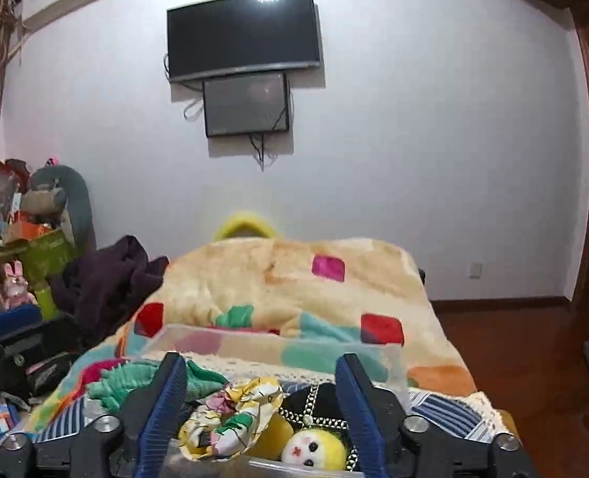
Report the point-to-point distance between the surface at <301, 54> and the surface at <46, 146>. 1.54 meters.
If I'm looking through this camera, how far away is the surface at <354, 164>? 1.52 meters.
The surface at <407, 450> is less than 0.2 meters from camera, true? Yes.
